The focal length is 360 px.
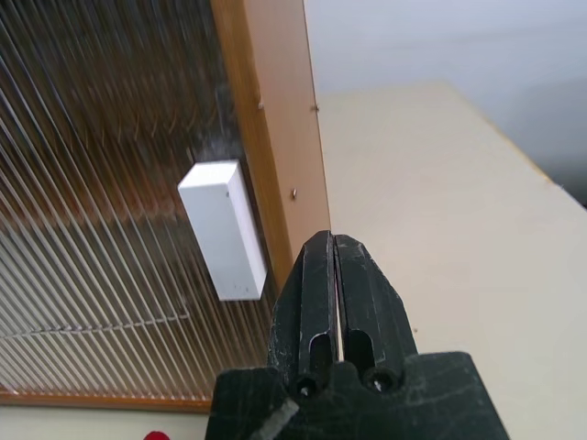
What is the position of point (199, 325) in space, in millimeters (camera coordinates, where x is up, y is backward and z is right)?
(-58, -194, -51)

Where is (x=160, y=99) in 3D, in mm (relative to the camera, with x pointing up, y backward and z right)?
(43, -130, -48)

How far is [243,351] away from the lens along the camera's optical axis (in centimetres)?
19.1

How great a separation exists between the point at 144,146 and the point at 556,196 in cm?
41.9

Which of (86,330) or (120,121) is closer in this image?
(120,121)

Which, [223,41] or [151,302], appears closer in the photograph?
[223,41]

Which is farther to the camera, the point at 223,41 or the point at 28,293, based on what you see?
the point at 28,293

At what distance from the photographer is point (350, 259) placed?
0.292ft

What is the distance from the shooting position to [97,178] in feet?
0.494

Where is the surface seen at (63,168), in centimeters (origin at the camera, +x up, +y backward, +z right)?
(2.1, -15.0, -9.7)

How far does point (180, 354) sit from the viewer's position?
0.210 metres

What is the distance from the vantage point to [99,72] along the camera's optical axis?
0.128 metres

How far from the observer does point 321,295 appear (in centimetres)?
7.8

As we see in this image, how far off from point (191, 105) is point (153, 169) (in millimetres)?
33

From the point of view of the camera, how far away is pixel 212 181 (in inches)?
5.13

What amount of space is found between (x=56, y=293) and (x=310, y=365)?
18.5 cm

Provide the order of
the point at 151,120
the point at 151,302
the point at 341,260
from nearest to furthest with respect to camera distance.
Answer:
the point at 341,260 → the point at 151,120 → the point at 151,302

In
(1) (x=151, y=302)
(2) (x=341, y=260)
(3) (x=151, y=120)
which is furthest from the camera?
(1) (x=151, y=302)

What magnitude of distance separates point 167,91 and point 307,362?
10.7 centimetres

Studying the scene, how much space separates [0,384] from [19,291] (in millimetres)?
106

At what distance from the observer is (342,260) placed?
89mm

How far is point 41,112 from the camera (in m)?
0.137
